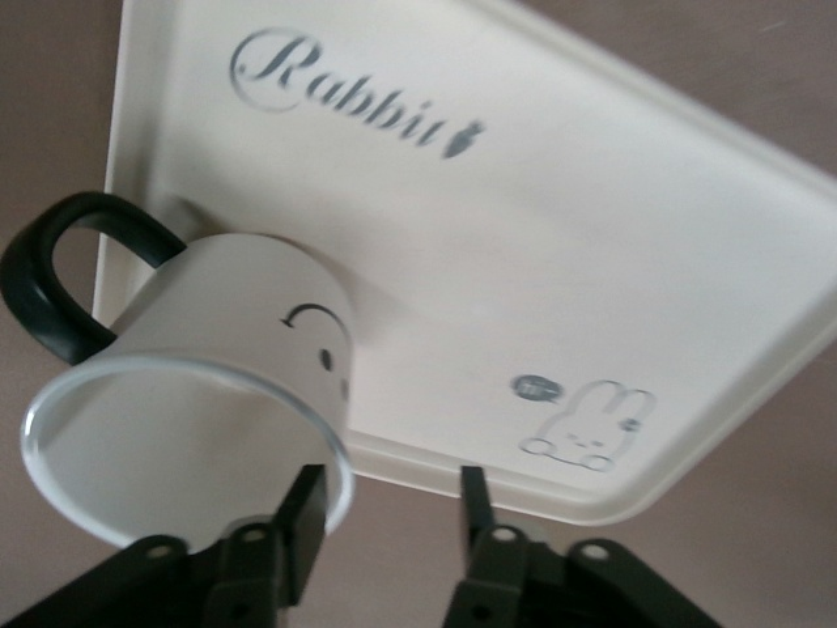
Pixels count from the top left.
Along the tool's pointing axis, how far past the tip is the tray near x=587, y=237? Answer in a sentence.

The forward distance from the fingertips along the approach axis to the tray near x=587, y=237 is 5.2 centimetres.

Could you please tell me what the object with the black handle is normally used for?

Holding drinks

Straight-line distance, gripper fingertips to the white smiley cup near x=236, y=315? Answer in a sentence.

Measured from the fingertips, the white smiley cup near x=236, y=315 is 7.9 centimetres away.

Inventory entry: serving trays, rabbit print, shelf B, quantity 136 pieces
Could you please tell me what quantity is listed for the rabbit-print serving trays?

136 pieces

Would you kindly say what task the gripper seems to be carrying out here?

Possibly picking up or placing a mug

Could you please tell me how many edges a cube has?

12 edges

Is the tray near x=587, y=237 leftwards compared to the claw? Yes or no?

No

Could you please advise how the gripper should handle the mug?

Grip it gently but firmly by the handle or rim, and keep it steady so it doesn't tip over.

